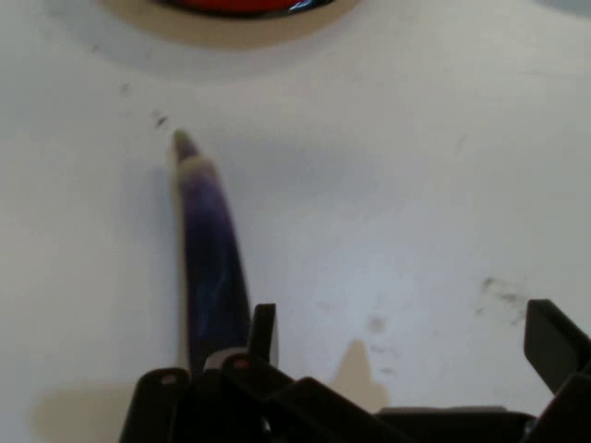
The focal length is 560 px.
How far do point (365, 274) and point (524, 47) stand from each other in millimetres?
187

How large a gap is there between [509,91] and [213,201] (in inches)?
8.10

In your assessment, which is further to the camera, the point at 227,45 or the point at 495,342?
the point at 227,45

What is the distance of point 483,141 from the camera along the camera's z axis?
0.35 metres

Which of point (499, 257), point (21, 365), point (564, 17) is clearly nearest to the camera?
point (21, 365)

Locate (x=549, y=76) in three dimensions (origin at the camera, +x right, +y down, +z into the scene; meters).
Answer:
(0.166, -0.095, 0.369)

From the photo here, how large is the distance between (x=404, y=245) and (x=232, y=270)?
0.11 meters

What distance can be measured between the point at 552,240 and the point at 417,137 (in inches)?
4.04

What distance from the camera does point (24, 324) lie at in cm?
30.8

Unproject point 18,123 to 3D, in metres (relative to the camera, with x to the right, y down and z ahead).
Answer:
(-0.164, -0.058, 0.333)

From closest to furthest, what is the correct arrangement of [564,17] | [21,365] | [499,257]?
[21,365], [499,257], [564,17]

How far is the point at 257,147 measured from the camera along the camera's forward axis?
0.34 meters

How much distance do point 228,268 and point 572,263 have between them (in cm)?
20.7

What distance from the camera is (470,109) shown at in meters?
0.36

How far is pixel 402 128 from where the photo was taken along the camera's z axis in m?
0.35

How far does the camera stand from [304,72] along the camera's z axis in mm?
356

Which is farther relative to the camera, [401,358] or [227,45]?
[227,45]

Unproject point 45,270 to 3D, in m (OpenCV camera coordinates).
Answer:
(-0.140, 0.028, 0.315)

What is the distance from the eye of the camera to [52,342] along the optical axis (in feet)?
1.01

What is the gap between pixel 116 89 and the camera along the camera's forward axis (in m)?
0.34

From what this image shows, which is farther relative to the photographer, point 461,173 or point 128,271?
point 461,173

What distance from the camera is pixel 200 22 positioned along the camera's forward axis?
0.36 m

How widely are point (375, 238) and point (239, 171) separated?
91 millimetres
